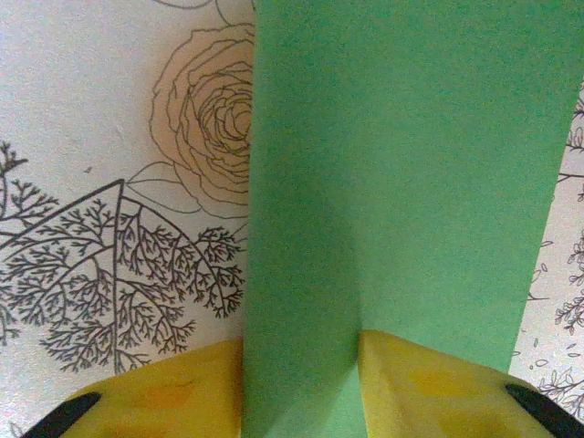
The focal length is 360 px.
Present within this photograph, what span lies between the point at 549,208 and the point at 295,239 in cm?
7.8

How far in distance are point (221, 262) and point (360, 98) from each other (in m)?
0.05

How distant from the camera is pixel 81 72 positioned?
68 mm

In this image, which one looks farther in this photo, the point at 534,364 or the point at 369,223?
the point at 534,364

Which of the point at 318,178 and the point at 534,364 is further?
the point at 534,364

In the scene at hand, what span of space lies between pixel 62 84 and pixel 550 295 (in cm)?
14.5

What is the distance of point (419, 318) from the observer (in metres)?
0.10

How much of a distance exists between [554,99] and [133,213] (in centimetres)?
10.9

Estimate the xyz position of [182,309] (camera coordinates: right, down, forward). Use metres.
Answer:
(-0.027, 0.022, 0.085)

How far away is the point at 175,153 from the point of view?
0.248ft

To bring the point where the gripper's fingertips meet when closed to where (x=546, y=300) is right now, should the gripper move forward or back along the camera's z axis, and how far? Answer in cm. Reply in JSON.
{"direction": "forward", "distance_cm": 2.1}

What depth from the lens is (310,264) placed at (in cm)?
8.6

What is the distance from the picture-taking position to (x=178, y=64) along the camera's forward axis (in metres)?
0.07

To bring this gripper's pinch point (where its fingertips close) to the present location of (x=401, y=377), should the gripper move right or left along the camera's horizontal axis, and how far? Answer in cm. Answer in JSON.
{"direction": "right", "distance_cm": 1.9}

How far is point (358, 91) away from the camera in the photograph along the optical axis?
0.08 m

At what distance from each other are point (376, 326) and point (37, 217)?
84 mm

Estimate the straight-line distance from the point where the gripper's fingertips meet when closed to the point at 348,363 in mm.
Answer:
14

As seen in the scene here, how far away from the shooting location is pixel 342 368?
96mm

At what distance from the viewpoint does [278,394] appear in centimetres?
9.2

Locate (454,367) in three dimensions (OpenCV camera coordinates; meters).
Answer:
(0.032, 0.030, 0.071)

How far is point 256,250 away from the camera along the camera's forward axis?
83 mm

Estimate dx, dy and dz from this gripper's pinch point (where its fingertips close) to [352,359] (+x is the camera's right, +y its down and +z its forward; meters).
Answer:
(0.014, 0.004, 0.003)

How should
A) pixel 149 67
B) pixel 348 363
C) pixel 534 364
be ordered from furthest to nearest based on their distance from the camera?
1. pixel 534 364
2. pixel 348 363
3. pixel 149 67

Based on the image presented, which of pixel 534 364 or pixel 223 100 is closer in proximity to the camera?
pixel 223 100

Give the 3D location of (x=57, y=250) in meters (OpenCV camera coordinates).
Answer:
(-0.050, 0.007, 0.075)

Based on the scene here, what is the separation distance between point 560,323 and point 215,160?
124mm

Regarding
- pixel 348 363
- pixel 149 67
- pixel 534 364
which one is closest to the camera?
pixel 149 67
